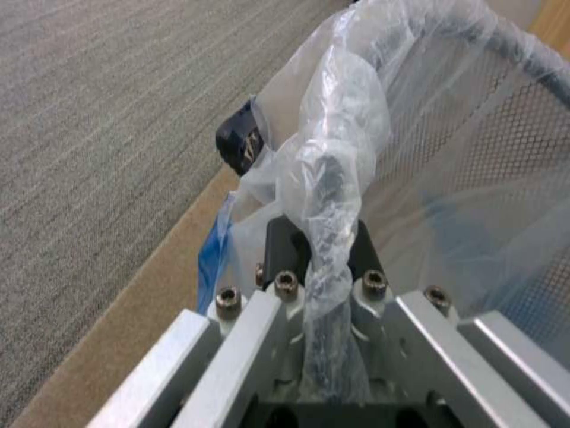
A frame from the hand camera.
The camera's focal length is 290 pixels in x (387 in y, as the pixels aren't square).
Which is closest to the camera between pixel (529, 306) and pixel (336, 73)?
A) pixel (529, 306) B) pixel (336, 73)
B
Which is closest to the camera between pixel (475, 239) and pixel (105, 348)?
A) pixel (475, 239) B) pixel (105, 348)
A
Which is closest to the camera between pixel (504, 244) and pixel (409, 326)?
A) pixel (504, 244) B) pixel (409, 326)
B
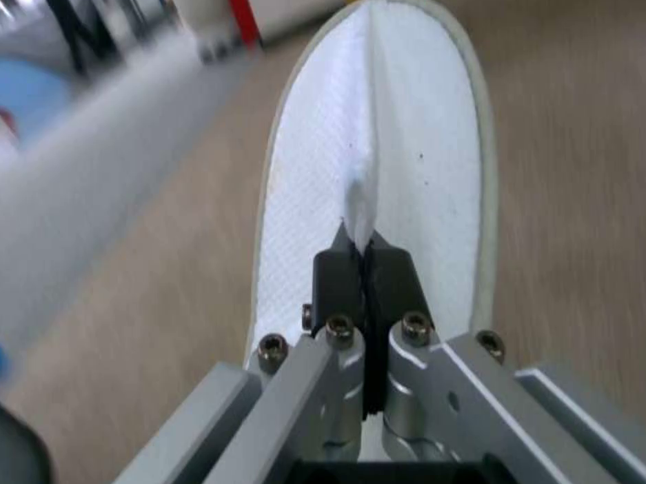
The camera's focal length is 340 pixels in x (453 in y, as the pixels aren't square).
Which is closest to the camera between pixel (587, 118) and pixel (510, 252)?
A) pixel (510, 252) B) pixel (587, 118)
A
Which is closest to the camera between pixel (609, 327) and pixel (511, 305)?
A) pixel (511, 305) B) pixel (609, 327)
B
Which is closest to the camera between pixel (581, 360) and pixel (635, 156)?
A) pixel (581, 360) B) pixel (635, 156)
A
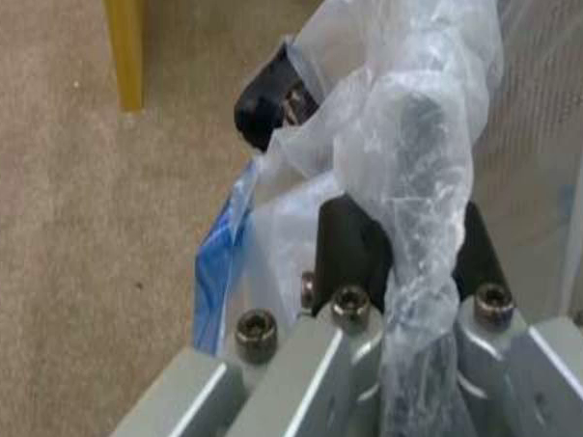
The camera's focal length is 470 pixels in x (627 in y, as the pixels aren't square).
Which is closest to the camera between pixel (207, 90) and pixel (416, 162)?
A) pixel (416, 162) B) pixel (207, 90)
A
Which is closest to the camera between pixel (265, 396) and pixel (320, 161)?
A) pixel (320, 161) B) pixel (265, 396)
B
Which is closest to the camera between pixel (576, 132) and pixel (485, 318)?
A) pixel (576, 132) B) pixel (485, 318)
B
